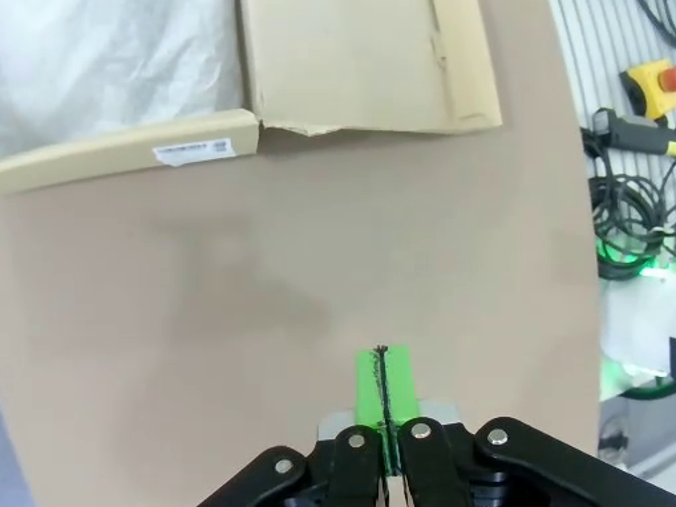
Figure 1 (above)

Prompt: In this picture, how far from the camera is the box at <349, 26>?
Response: 13 in or so.

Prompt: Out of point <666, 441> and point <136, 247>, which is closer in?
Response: Point <136, 247>, I think.

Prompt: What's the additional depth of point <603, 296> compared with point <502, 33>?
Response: It's 5 in farther away.

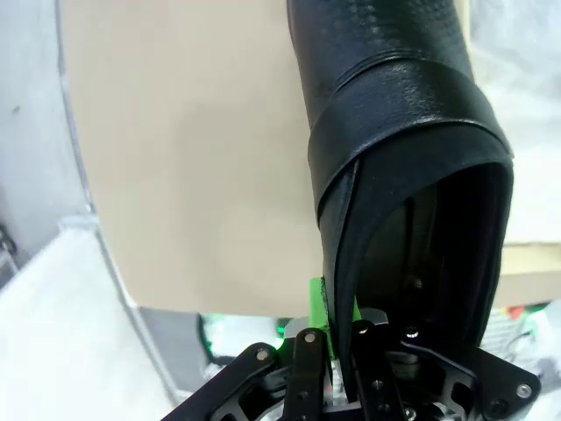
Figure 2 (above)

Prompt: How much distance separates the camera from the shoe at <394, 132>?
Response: Approximately 3 in.

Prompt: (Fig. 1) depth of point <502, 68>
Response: Approximately 16 in.

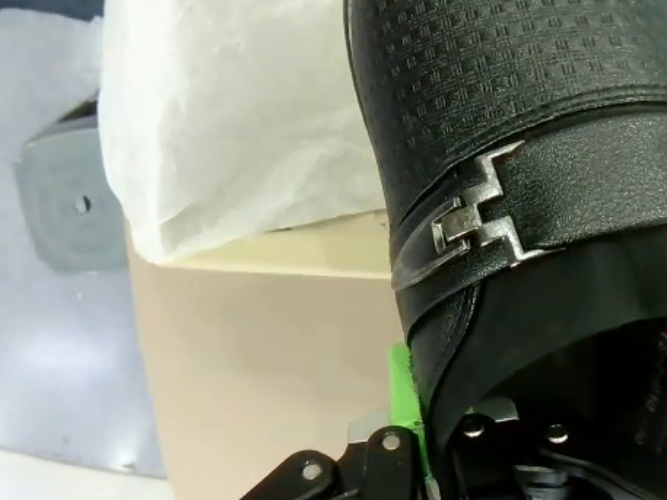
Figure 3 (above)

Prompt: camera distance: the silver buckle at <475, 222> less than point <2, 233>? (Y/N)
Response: Y

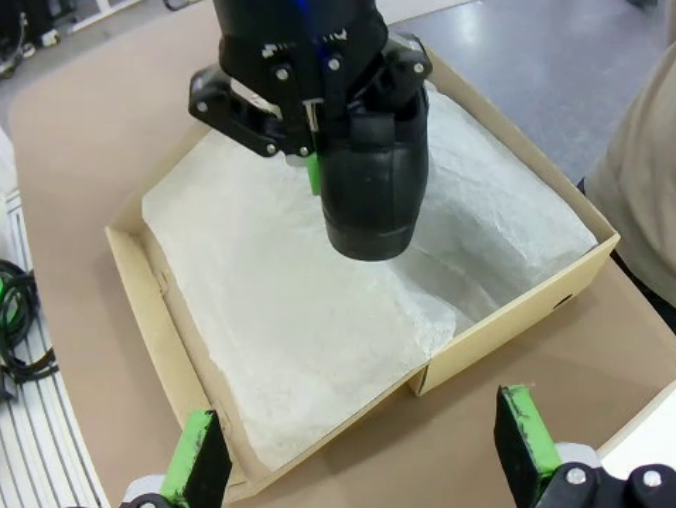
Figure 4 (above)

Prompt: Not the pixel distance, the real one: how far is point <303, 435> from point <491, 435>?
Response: My estimate is 7 in.

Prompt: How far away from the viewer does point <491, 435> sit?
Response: I'd estimate 17 in.

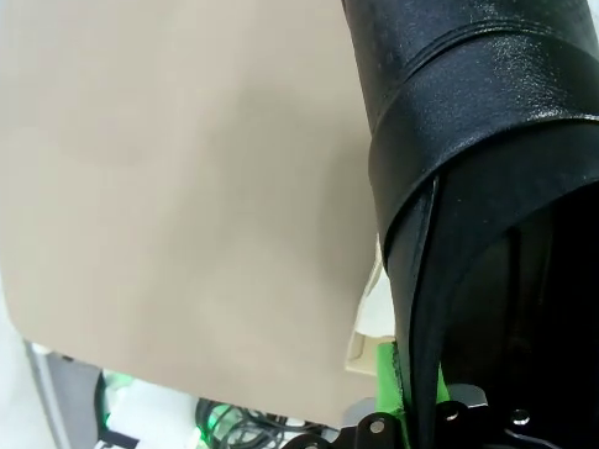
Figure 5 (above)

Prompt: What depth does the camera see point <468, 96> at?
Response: That's 3 in.

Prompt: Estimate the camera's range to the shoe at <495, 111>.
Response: It's 3 in away.

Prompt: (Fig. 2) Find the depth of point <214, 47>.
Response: It's 12 in away.

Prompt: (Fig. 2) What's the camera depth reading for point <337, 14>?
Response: The camera is 4 in from point <337, 14>.

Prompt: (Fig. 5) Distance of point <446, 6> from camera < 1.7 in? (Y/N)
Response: N

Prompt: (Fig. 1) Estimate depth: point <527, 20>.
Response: It's about 16 in away.

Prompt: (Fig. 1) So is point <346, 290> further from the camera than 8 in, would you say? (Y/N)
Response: Y

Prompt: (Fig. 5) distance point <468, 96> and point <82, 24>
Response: ~16 in

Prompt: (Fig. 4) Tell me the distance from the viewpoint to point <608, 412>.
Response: Estimated at 16 in.

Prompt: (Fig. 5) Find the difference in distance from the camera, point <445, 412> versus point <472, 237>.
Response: By about 1 in.

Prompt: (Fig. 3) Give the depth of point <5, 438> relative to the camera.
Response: The depth is 64 in.

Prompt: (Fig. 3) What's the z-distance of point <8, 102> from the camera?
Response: The depth is 45 in.

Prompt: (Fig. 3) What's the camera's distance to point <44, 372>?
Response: 58 in or so.

